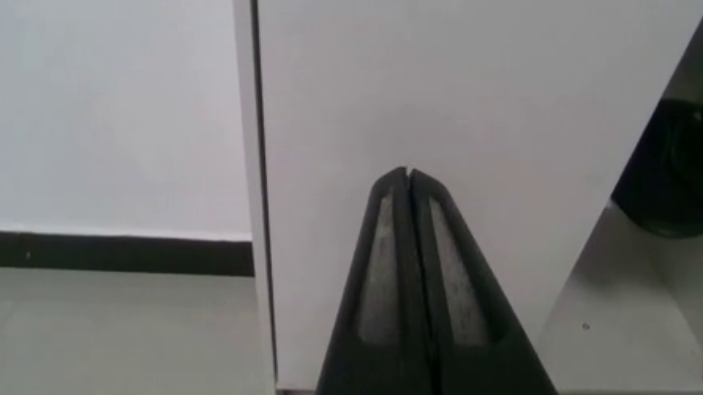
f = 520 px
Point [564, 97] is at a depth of 288 millimetres.
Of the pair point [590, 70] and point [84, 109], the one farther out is point [84, 109].
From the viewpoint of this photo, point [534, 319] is 423 millimetres away.
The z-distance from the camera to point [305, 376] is 464 millimetres.
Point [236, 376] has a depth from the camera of 643 millimetres.
